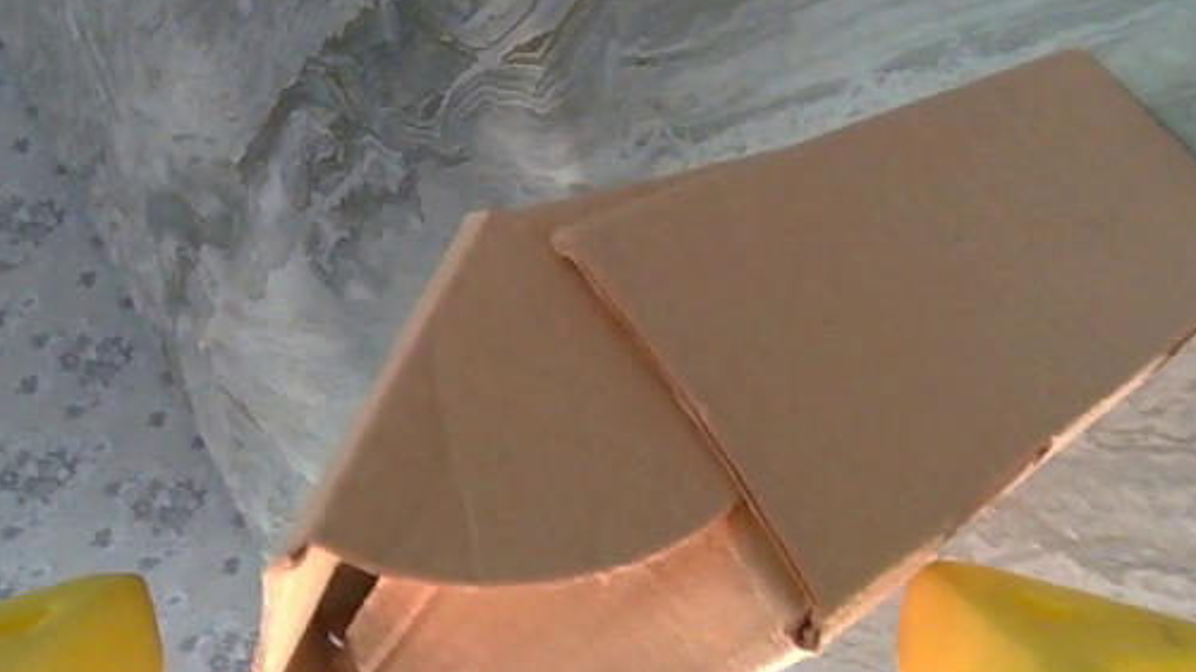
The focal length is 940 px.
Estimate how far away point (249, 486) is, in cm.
57.8
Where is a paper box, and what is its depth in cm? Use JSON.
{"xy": [678, 417], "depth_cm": 8.5}
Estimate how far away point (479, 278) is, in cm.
8.8
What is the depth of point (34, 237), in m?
0.673
